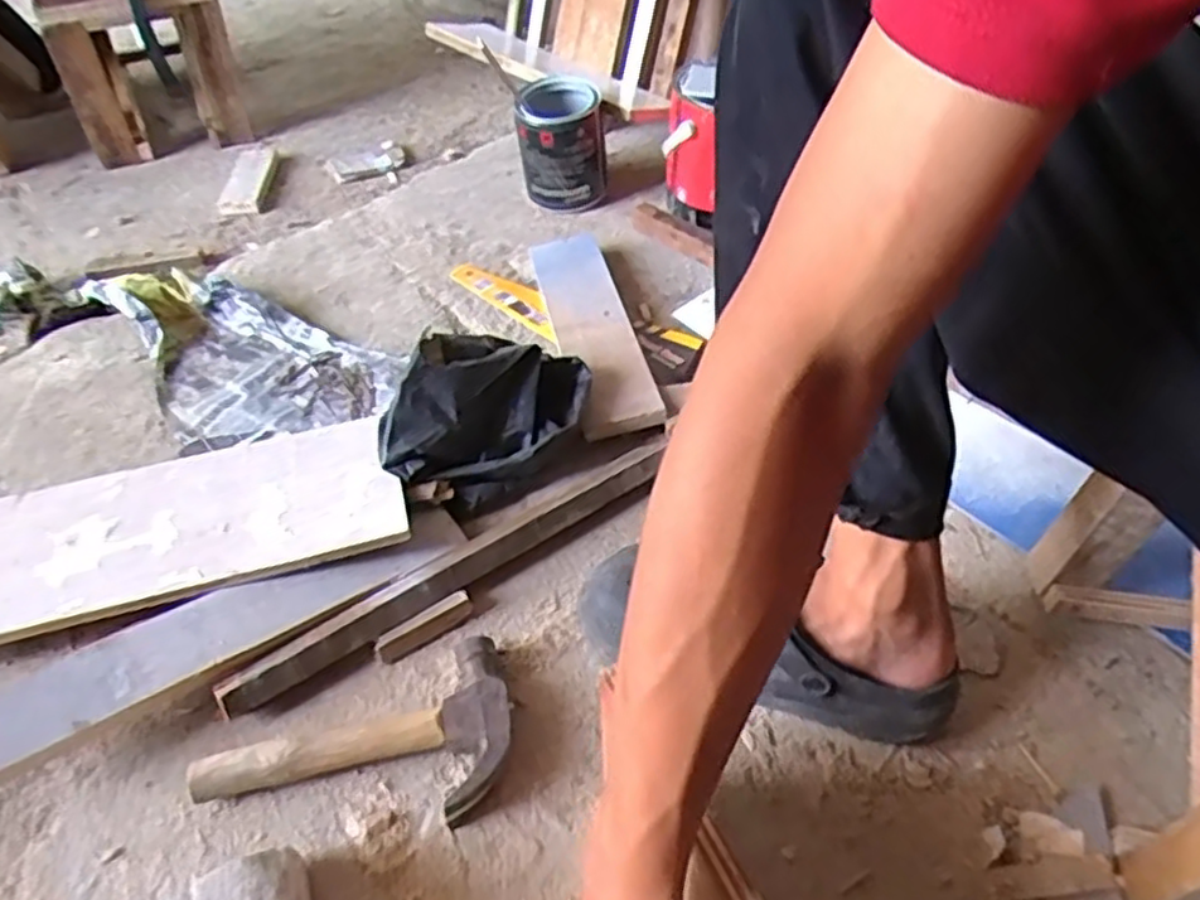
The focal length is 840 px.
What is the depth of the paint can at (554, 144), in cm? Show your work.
Edges: (554, 76), (567, 212)
Physical span across the view ≈ 17.7 cm
Span in the image = √((567 - 554)² + (212 - 76)²) = 137 px
Distance = focal length × physical span / span in the image = 840 × 17.7 / 137 = 108.5 cm
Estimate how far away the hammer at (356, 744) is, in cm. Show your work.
Edges: (192, 802), (502, 663)
Physical span across the view ≈ 23.1 cm
Span in the image = √((502 - 192)² + (802 - 663)²) = 340 px
Distance = focal length × physical span / span in the image = 840 × 23.1 / 340 = 57.1 cm
